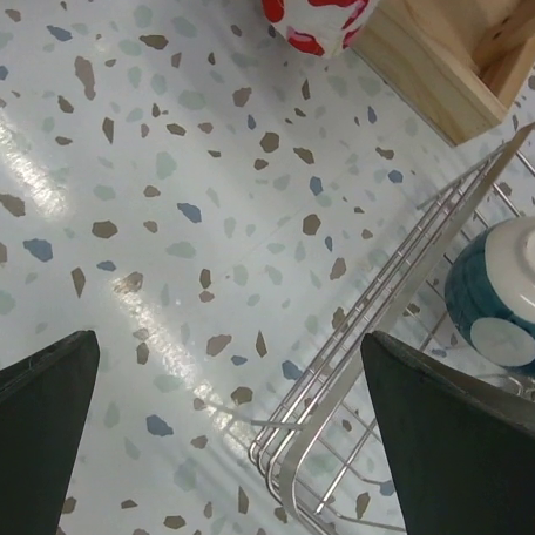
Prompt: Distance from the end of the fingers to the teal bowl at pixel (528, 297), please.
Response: Close to 9 inches.

